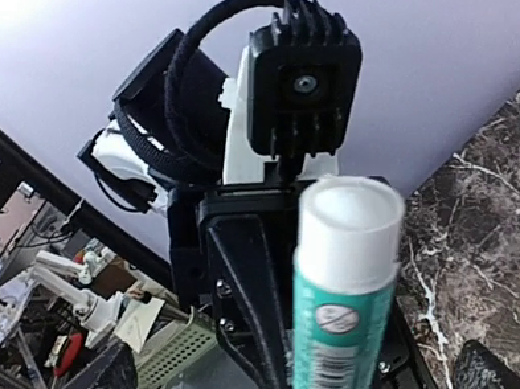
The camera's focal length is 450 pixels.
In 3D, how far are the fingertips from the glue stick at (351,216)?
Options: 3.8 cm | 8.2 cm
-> 3.8 cm
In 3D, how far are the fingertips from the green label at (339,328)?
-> 1.4 cm
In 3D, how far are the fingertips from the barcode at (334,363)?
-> 1.4 cm
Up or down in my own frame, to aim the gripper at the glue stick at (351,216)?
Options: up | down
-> up
